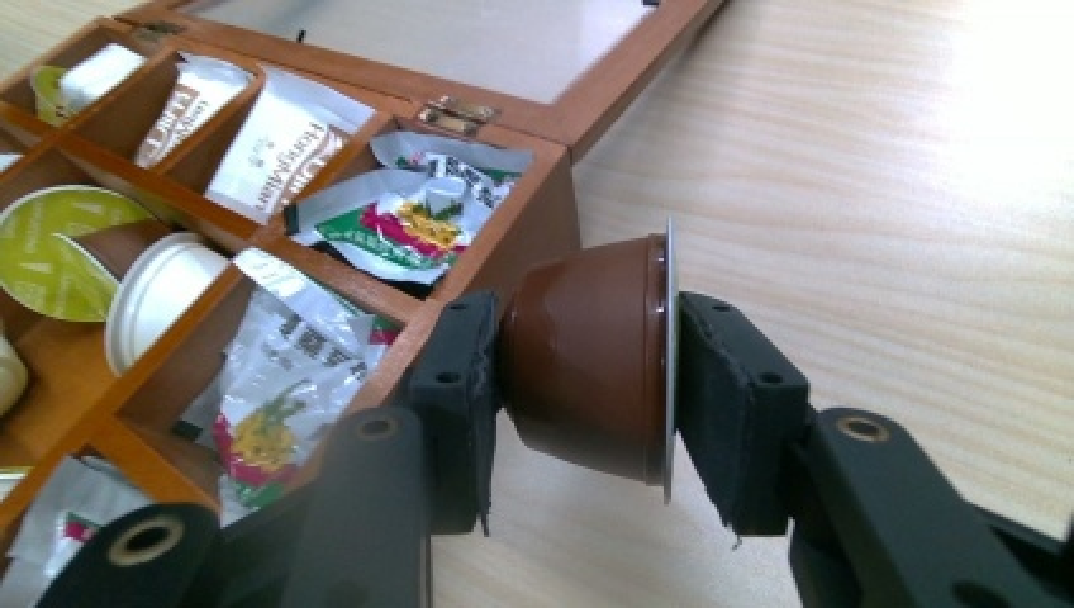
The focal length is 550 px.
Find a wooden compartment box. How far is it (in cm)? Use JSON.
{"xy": [100, 426], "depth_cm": 13.7}
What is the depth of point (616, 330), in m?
0.087
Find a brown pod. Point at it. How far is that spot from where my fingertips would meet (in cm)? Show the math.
Where the fingertips would meet: at (579, 335), depth ≈ 11.2 cm
Brown pod: at (583, 328), depth ≈ 8.9 cm
Ahead = object depth − fingertip depth = 8.9 − 11.2 = -2.3 cm
Right of the fingertips ≈ -0.1 cm
Down from the fingertips ≈ -0.3 cm
Distance = √(ahead² + right² + down²) = √((-2.3)² + (-0.1)² + (-0.3)²) = 2.3 cm
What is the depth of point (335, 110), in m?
0.194
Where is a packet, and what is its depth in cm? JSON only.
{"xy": [302, 120], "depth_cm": 20.1}
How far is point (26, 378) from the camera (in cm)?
20.6
